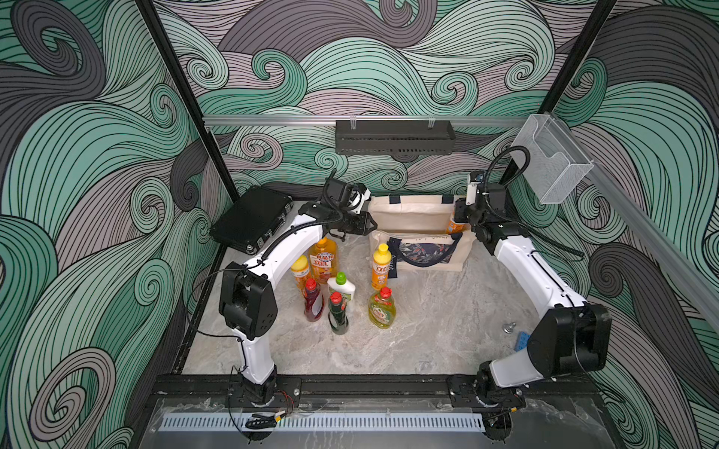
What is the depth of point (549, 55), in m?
0.82
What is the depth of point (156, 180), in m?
0.78
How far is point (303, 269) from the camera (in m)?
0.80
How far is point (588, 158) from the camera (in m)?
0.76
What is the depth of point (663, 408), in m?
0.60
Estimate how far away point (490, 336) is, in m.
0.85
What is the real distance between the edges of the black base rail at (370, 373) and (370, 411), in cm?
9.0
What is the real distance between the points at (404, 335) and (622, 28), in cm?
100.9
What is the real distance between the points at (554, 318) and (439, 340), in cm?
47.8
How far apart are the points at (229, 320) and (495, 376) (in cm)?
60.3
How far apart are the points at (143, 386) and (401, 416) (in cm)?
69.1
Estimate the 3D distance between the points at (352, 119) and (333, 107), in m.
0.09
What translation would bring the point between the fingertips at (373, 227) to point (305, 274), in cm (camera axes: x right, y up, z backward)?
-21.0, -14.3, 2.6
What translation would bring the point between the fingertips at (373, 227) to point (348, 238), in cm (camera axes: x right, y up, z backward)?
-8.3, -5.2, -25.6
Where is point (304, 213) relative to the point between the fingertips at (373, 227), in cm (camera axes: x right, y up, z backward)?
-17.5, 3.6, 23.3
